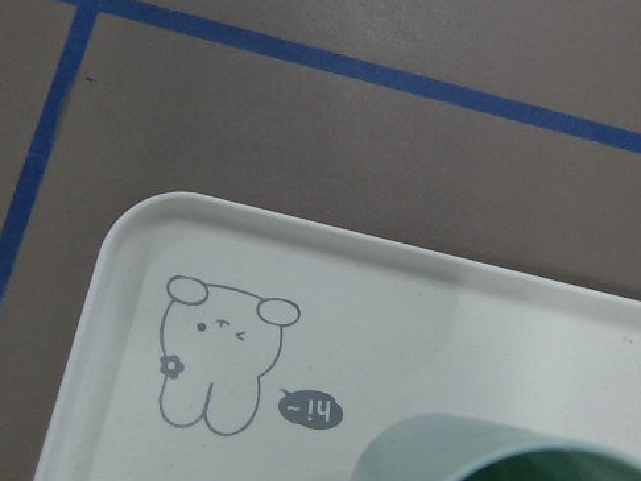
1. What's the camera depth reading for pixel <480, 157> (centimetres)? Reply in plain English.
In this image, the depth of pixel <480, 157> is roughly 29.2 centimetres.
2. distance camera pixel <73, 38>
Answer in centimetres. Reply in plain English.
The distance from the camera to pixel <73, 38> is 27.6 centimetres.
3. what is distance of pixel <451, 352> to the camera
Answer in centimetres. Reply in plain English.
The distance between the camera and pixel <451, 352> comes out to 27.8 centimetres.
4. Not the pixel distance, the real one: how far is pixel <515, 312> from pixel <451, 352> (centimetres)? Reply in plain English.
The segment joining pixel <515, 312> and pixel <451, 352> has a length of 3.5 centimetres.
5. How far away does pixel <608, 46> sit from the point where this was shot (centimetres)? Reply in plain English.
The camera sees pixel <608, 46> at a depth of 30.6 centimetres.
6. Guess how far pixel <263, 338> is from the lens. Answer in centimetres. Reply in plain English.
The distance between the lens and pixel <263, 338> is 26.8 centimetres.
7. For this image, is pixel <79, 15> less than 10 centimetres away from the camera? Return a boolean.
False
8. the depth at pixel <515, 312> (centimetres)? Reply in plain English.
Pixel <515, 312> is at a depth of 28.3 centimetres.
